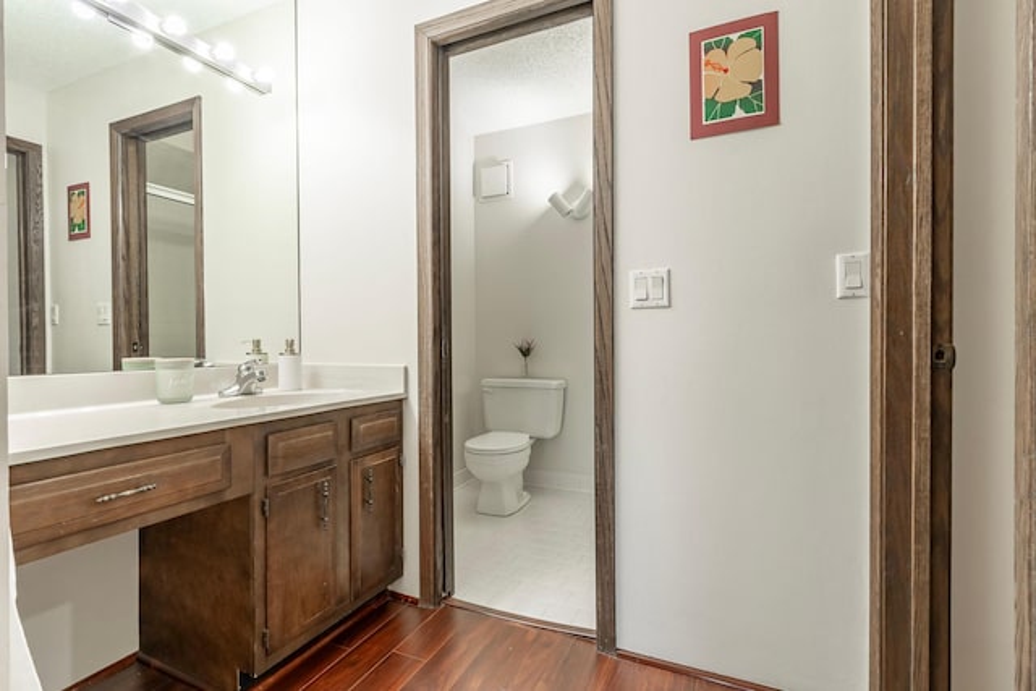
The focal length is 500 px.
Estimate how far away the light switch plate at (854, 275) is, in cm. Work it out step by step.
Edge pixels: (852, 252), (852, 298)
Physical size ≈ 11.9 cm
Apparent size = 298 - 252 = 46 px
Depth = focal length × physical size / apparent size = 500 × 11.9 / 46 = 129.3 cm
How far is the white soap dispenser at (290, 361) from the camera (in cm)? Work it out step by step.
Edge pixels: (290, 338), (289, 390)
Physical size ≈ 21.3 cm
Apparent size = √((290 - 289)² + (390 - 338)²) = 52 px
Depth = focal length × physical size / apparent size = 500 × 21.3 / 52 = 204.8 cm
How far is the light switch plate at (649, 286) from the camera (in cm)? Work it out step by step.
Edge pixels: (628, 288), (669, 288)
Physical size ≈ 12.4 cm
Apparent size = 669 - 628 = 41 px
Depth = focal length × physical size / apparent size = 500 × 12.4 / 41 = 151.2 cm
